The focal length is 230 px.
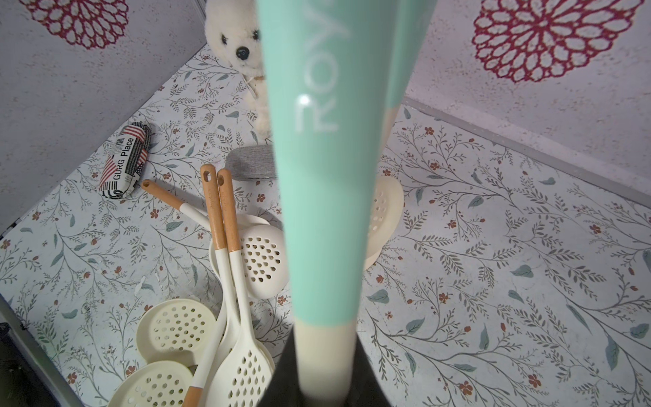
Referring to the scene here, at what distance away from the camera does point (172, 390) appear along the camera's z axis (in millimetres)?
331

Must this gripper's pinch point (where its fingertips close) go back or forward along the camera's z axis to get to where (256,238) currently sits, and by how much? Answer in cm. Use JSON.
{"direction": "forward", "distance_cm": 26.9}

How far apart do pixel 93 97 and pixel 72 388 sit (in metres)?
0.55

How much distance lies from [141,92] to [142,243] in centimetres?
41.7

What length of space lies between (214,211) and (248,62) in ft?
0.71

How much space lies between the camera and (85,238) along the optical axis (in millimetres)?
433

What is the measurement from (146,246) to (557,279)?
68.9 cm

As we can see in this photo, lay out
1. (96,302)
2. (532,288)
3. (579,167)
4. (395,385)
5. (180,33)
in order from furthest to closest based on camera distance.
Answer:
(180,33) > (579,167) > (96,302) > (532,288) > (395,385)

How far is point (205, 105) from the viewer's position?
0.53m

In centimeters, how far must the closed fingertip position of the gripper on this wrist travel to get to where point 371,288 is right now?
29.2

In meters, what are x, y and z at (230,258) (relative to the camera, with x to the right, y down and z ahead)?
(-0.139, 0.083, 0.342)

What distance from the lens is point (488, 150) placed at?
437 mm

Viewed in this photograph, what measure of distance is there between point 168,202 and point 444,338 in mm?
508

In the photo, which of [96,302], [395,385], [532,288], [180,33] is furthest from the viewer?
[180,33]

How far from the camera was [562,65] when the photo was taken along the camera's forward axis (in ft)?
1.13

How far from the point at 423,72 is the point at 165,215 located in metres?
0.58

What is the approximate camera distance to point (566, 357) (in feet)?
1.03

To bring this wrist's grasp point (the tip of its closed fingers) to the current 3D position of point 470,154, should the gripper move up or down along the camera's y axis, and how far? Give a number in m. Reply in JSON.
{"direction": "up", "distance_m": 0.130}

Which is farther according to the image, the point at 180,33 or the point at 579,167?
the point at 180,33

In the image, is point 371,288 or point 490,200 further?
point 490,200

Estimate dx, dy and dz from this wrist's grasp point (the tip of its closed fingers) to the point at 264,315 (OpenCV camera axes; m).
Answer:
(-0.093, 0.122, 0.267)

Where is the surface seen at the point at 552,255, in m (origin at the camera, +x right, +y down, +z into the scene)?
(0.365, 0.083, 0.361)

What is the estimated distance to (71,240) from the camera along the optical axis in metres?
0.43

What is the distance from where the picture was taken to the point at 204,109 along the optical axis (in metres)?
0.53

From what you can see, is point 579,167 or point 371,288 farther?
point 579,167

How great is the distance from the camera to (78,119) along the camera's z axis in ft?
1.73

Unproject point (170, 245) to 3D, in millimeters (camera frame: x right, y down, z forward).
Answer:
(-279, 79, 416)
